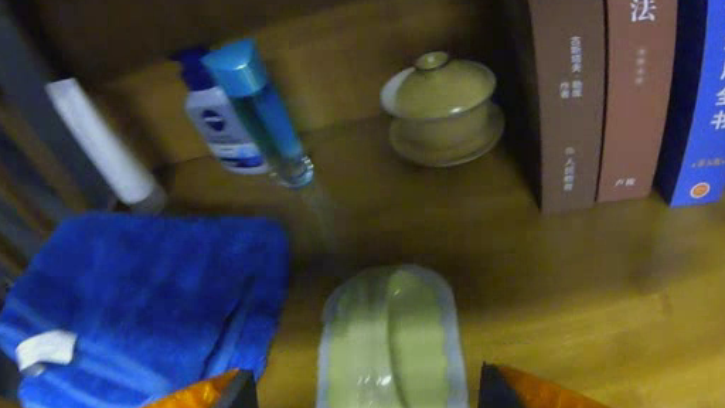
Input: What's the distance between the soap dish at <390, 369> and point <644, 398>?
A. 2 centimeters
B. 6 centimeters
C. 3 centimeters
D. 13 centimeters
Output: D.
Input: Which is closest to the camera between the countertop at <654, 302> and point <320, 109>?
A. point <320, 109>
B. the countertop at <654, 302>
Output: B.
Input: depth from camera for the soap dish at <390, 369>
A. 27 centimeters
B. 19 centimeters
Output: B.
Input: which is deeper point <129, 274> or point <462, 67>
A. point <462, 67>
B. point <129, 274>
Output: A.
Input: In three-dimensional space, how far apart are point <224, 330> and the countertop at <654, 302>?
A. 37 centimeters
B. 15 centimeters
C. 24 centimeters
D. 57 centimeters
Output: C.
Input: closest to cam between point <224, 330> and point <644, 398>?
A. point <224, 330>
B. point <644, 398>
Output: B.
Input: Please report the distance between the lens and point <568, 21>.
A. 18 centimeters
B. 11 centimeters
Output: A.
